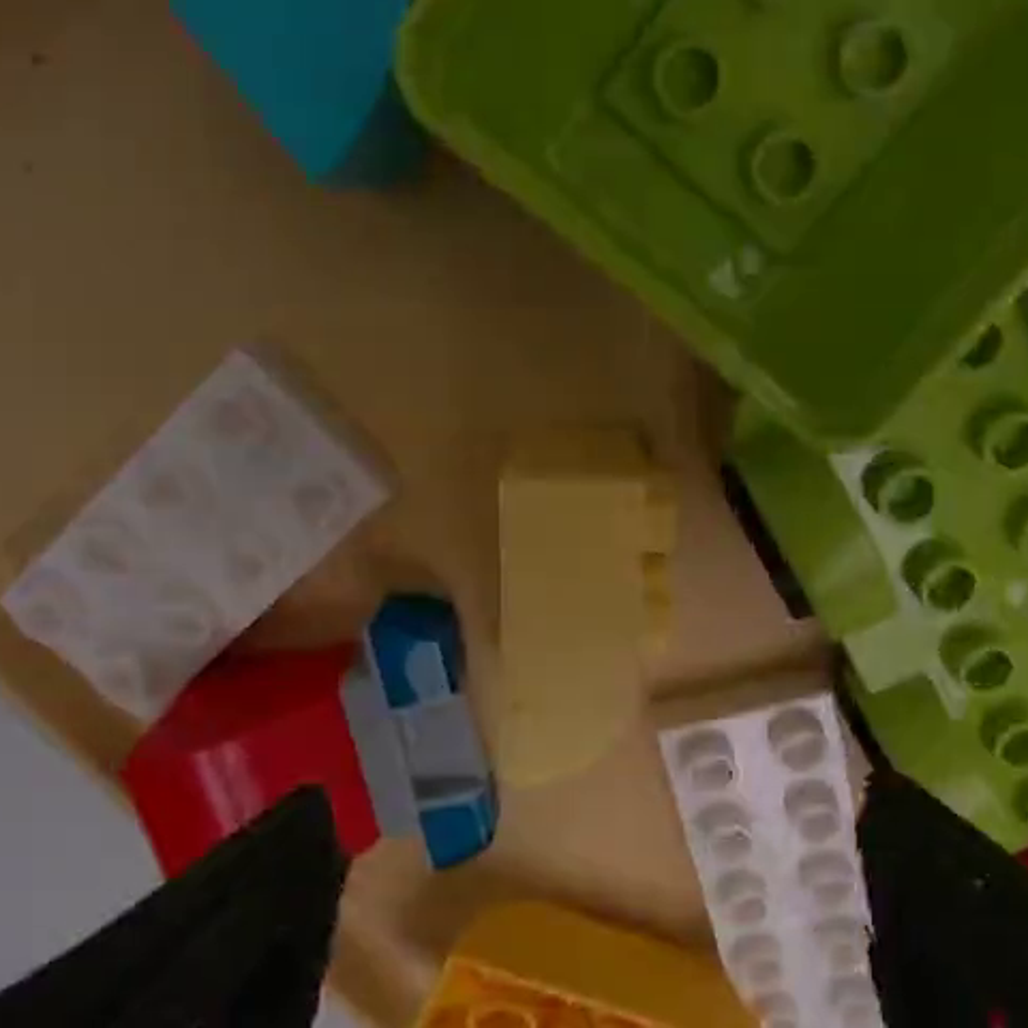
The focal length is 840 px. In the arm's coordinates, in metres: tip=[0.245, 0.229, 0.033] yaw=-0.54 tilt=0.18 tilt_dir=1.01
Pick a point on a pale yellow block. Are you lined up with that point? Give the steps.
Pale yellow block: at (568, 613)
Going straight down, the gripper lands at: (601, 705)
Gap right in the image ≈ -0.004 m
Gap up in the image ≈ 0.015 m
Image right, in the arm's axes = (cos(yaw), sin(yaw)) = (cos(-0.54), sin(-0.54)) = (0.858, -0.514)
Image up, in the arm's axes = (-sin(yaw), cos(yaw)) = (0.514, 0.858)
Move = gap right · image right + gap up · image up = -0.004 · (0.858, -0.514) + 0.015 · (0.514, 0.858) = (0.004, 0.015) m
Goal = tip + move = (0.245, 0.229) + (0.004, 0.015) = (0.249, 0.244) m
Distance to move = √(0.004² + 0.015²) = 0.016 m
Lined up (within 0.02 m)? 0.016 < 0.02, so yes
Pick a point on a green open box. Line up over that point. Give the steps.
Green open box: at (776, 195)
Going straight down, the gripper lands at: (601, 705)
Gap right in the image ≈ 0.023 m
Gap up in the image ≈ 0.070 m
Image right, in the arm's axes = (cos(yaw), sin(yaw)) = (cos(-0.54), sin(-0.54)) = (0.858, -0.514)
Image up, in the arm's axes = (-sin(yaw), cos(yaw)) = (0.514, 0.858)
Move = gap right · image right + gap up · image up = 0.023 · (0.858, -0.514) + 0.070 · (0.514, 0.858) = (0.056, 0.048) m
Goal = tip + move = (0.245, 0.229) + (0.056, 0.048) = (0.301, 0.277) m
Distance to move = √(0.056² + 0.048²) = 0.074 m
Lined up before moving (within 0.02 m)? 0.074 ≥ 0.02, so no
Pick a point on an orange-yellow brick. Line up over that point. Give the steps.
Orange-yellow brick: at (538, 990)
Going straight down, the gripper lands at: (601, 705)
Gap right in the image ≈ -0.012 m
Gap up in the image ≈ -0.066 m
Image right, in the arm's axes = (cos(yaw), sin(yaw)) = (cos(-0.54), sin(-0.54)) = (0.858, -0.514)
Image up, in the arm's axes = (-sin(yaw), cos(yaw)) = (0.514, 0.858)
Move = gap right · image right + gap up · image up = -0.012 · (0.858, -0.514) + (-0.066) · (0.514, 0.858) = (-0.044, -0.050) m
Goal = tip + move = (0.245, 0.229) + (-0.044, -0.050) = (0.201, 0.179) m
Distance to move = √((-0.044)² + (-0.050)²) = 0.067 m
Lined up before moving (within 0.02 m)? 0.067 ≥ 0.02, so no
